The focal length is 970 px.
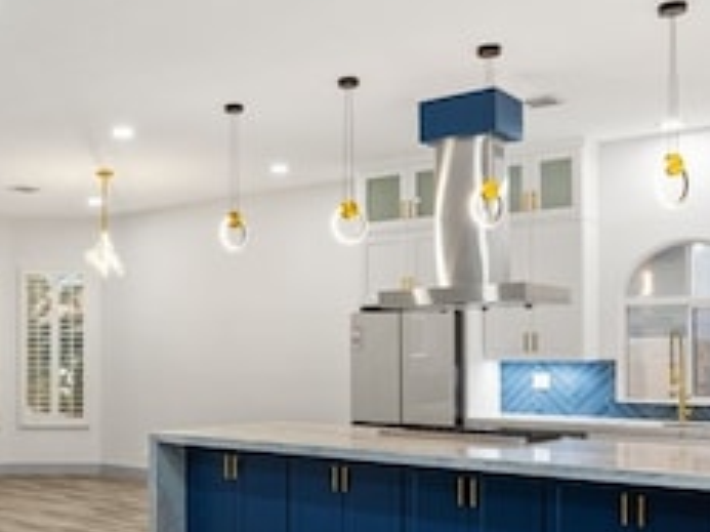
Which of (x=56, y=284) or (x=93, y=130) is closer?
(x=93, y=130)

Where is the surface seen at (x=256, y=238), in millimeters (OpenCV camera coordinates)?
(-1013, -269, 9803)

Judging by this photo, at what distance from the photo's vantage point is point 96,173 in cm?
826

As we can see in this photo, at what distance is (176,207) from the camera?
10408mm

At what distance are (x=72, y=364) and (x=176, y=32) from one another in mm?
6686

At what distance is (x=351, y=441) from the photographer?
214 inches

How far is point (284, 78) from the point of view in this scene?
5823mm

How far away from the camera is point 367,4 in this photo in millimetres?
4723

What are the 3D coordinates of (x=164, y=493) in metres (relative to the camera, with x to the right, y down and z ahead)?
(-1.19, 1.43, 5.90)

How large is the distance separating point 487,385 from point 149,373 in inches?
159

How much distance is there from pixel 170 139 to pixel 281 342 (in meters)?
2.95

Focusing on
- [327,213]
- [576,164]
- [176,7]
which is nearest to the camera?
[176,7]

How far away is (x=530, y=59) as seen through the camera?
227 inches

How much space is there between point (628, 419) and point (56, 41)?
196 inches

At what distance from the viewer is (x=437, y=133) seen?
241 inches

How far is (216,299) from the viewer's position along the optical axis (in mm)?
10035

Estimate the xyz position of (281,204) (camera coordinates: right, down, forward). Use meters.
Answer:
(-0.76, -0.59, 9.64)

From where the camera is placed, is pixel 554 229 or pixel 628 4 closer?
pixel 628 4

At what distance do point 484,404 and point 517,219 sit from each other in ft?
4.81

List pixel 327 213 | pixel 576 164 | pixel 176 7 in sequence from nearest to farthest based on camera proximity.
pixel 176 7
pixel 576 164
pixel 327 213

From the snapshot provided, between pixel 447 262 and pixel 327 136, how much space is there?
5.52ft

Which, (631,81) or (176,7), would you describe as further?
(631,81)

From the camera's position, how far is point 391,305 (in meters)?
6.14
